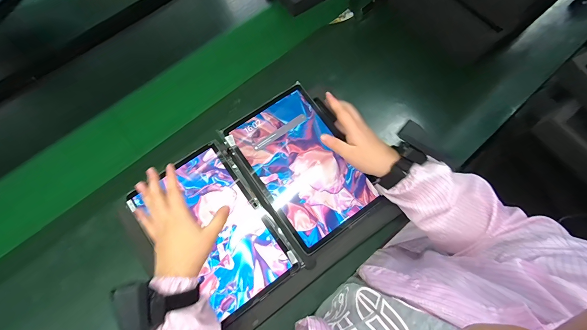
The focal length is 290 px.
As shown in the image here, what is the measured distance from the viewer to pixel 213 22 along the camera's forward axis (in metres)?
0.716

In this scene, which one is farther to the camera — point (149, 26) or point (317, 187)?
point (149, 26)

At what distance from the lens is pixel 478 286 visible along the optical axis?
274mm

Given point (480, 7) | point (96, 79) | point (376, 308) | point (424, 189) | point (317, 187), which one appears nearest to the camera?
point (376, 308)

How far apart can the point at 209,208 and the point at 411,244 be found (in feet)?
1.285

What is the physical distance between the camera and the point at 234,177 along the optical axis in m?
0.480

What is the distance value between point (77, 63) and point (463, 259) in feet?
2.804

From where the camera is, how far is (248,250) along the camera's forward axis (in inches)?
17.73

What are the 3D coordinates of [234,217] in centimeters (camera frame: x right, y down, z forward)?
(-9.4, 8.3, 46.2)

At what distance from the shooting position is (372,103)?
0.689 metres

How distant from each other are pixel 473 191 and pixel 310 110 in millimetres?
286

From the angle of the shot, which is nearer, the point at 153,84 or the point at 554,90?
the point at 554,90

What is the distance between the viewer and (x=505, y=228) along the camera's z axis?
38.8cm

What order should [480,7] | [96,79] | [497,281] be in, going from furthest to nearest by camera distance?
[96,79] → [480,7] → [497,281]

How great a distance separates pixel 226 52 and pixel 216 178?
1.276 feet

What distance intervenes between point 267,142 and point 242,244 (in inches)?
6.87

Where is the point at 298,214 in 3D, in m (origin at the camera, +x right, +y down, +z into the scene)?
(0.009, 0.080, 0.468)

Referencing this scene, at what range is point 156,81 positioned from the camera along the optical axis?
71.7 centimetres

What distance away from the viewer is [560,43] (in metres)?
0.631

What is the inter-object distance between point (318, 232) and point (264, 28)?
0.499 m

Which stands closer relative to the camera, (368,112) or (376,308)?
(376,308)

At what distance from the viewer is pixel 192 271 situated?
0.358 metres

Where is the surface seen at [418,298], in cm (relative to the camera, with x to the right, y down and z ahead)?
(12.4, 13.1, 28.4)
